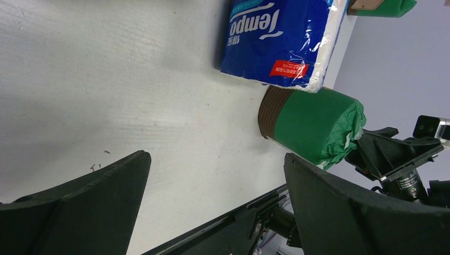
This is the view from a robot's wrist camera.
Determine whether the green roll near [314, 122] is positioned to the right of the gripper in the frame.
yes

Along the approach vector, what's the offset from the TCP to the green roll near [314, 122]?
approximately 132 mm

